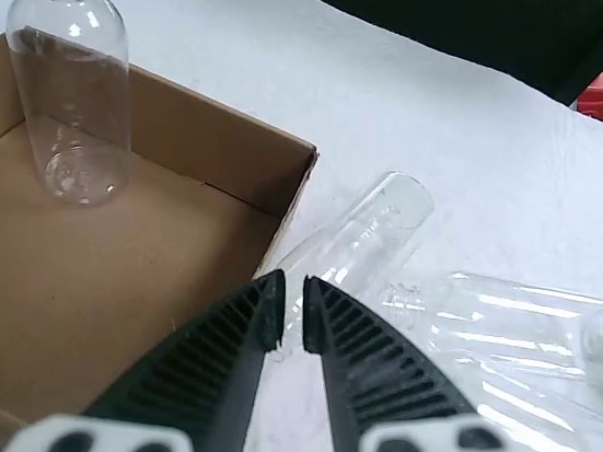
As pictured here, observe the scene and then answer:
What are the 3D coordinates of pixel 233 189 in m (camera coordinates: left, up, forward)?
(0.035, 0.018, 0.252)

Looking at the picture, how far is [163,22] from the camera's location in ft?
1.139

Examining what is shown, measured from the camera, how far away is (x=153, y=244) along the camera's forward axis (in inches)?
9.00

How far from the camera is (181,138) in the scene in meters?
0.241

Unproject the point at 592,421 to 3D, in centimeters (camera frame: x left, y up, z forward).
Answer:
(-13.4, -9.0, 22.7)

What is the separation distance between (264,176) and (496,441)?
0.591 ft

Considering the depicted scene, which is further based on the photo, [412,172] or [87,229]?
[412,172]

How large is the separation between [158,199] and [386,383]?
0.590 feet

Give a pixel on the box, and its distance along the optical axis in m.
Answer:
(209, 164), 0.245 m

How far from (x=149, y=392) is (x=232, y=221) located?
159 millimetres

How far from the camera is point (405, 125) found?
0.338 meters

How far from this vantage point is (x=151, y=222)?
0.236 metres

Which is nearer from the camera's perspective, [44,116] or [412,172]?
[44,116]

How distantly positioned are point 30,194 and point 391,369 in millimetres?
199

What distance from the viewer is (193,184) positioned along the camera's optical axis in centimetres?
25.6

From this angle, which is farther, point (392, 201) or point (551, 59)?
point (551, 59)

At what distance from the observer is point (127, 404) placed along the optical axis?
0.088 meters

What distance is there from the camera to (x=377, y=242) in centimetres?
26.3
